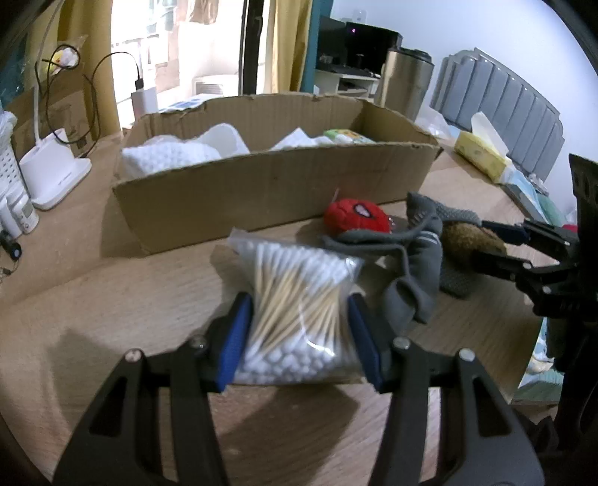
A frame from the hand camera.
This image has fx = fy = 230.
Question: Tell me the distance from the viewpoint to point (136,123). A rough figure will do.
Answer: 14 cm.

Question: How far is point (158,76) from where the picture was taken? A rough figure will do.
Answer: 149 cm.

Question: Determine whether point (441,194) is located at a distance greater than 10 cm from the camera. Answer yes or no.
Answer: Yes.

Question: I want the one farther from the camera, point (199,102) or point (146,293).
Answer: Point (199,102).

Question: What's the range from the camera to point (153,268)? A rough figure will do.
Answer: 14 cm.

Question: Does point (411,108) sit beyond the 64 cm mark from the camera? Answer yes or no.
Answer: No.

